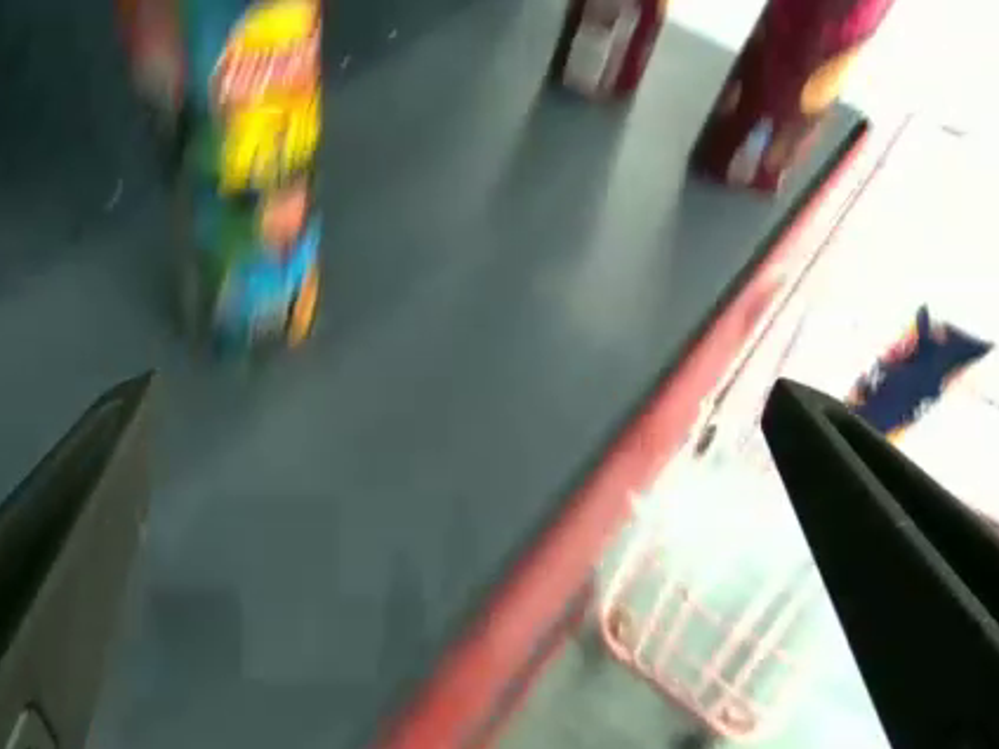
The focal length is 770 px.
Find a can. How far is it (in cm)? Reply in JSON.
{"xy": [783, 83], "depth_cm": 43.0}
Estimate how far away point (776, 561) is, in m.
1.392
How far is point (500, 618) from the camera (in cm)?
33.3
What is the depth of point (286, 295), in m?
0.350
